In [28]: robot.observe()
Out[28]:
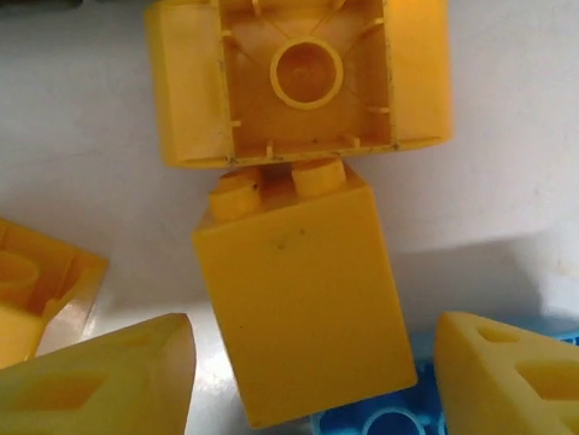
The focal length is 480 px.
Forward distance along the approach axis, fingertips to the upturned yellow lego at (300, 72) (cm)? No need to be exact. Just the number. 2
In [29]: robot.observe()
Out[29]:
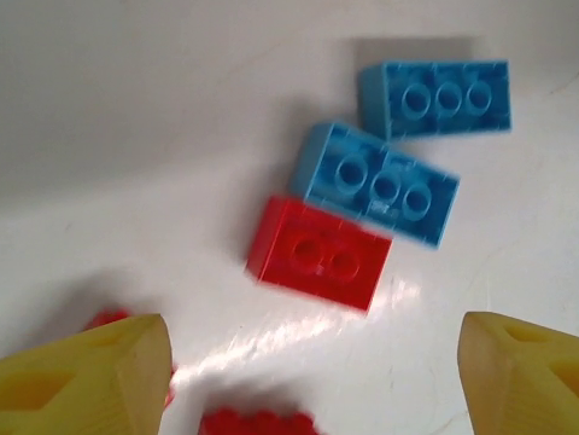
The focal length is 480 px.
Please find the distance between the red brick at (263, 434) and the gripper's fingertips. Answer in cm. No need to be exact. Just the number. 11
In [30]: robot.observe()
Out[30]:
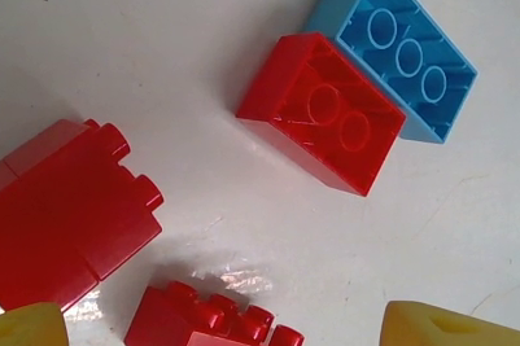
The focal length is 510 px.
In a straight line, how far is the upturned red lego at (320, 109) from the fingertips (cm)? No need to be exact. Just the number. 8
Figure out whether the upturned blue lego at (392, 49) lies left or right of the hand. right
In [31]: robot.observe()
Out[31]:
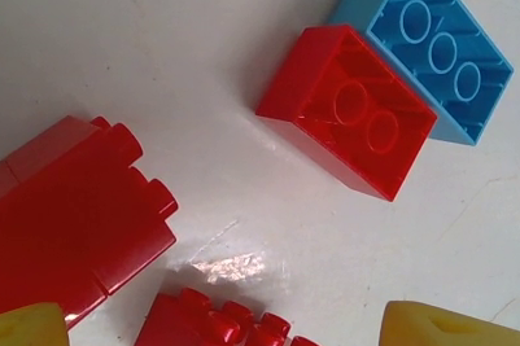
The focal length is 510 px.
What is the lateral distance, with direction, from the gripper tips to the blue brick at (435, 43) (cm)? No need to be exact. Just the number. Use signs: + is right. +7
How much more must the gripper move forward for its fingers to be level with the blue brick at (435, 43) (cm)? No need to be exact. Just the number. 9
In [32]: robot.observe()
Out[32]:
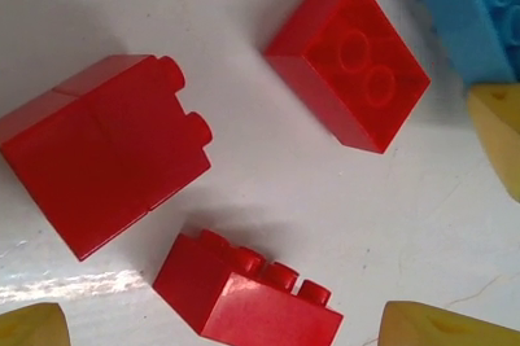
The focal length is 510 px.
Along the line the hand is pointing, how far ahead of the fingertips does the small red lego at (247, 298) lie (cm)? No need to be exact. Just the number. 4
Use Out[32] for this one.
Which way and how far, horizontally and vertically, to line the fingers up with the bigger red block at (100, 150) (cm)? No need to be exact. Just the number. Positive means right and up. [-3, +2]
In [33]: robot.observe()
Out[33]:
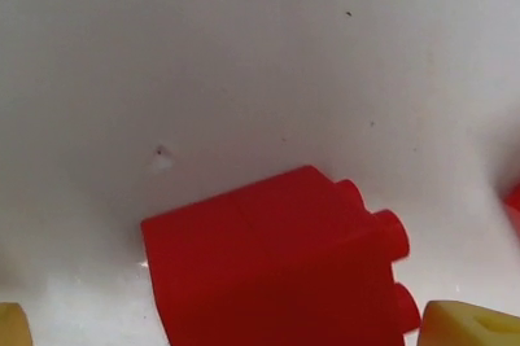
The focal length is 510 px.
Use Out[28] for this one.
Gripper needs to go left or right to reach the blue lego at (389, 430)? right
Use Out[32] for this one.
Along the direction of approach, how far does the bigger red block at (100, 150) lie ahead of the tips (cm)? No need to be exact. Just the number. 3
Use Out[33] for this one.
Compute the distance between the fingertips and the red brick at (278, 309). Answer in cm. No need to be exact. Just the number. 2
